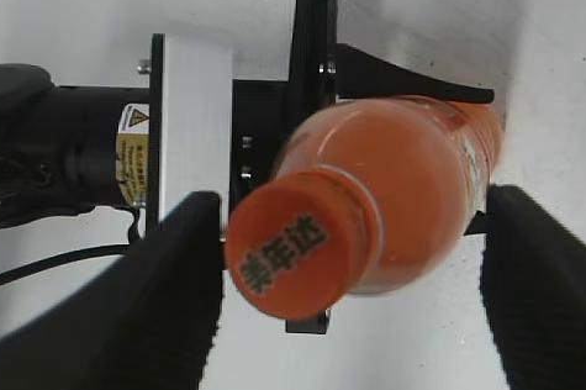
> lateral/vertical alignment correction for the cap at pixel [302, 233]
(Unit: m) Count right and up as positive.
-0.01, 0.00
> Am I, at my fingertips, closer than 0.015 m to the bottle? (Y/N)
N
